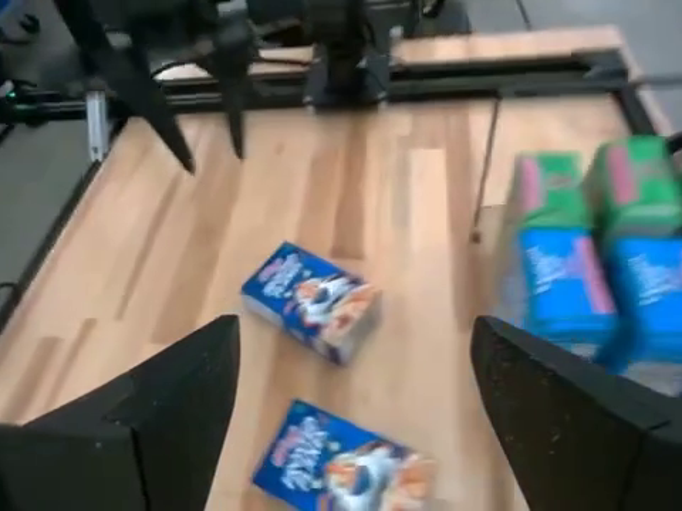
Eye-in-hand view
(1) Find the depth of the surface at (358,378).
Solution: 42.7 cm.
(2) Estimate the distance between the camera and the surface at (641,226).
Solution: 30.2 cm.
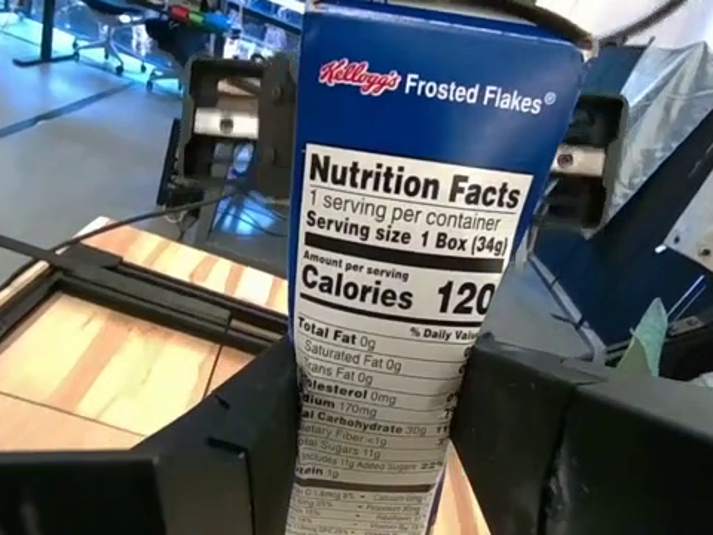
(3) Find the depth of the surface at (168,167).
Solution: 246.2 cm.
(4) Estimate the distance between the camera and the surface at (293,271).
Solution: 8.4 cm.
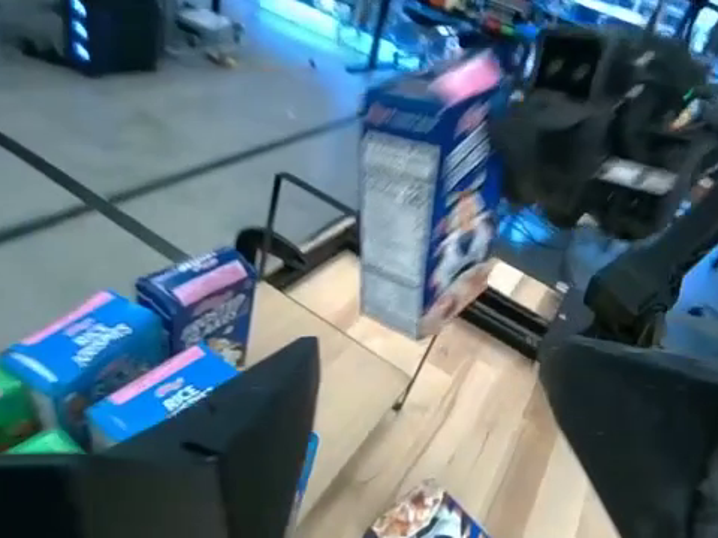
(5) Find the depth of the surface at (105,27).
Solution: 284.5 cm.
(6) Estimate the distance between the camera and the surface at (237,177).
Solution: 249.3 cm.
